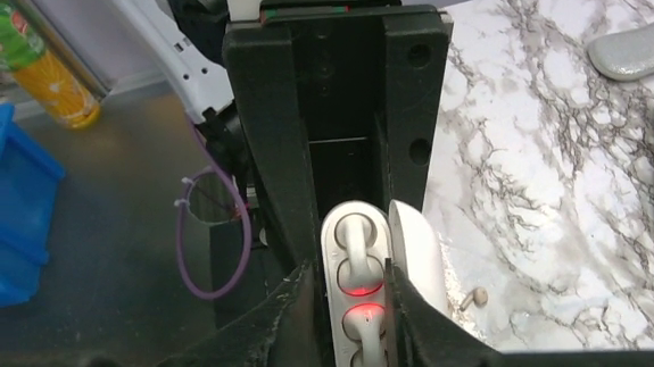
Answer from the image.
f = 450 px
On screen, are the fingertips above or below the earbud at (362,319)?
above

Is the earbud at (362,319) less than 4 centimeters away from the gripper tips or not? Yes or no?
yes

